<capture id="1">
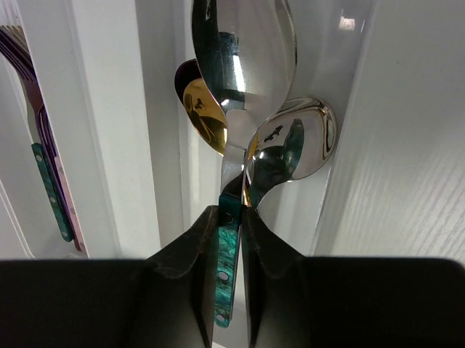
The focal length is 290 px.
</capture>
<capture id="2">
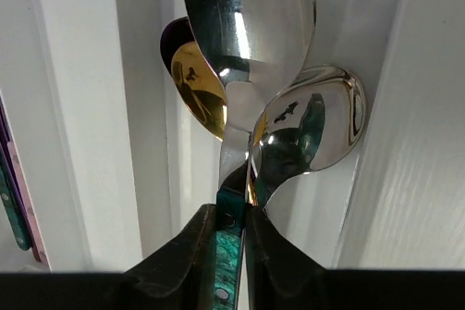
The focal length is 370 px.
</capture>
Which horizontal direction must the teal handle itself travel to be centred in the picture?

right

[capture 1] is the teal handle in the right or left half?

left

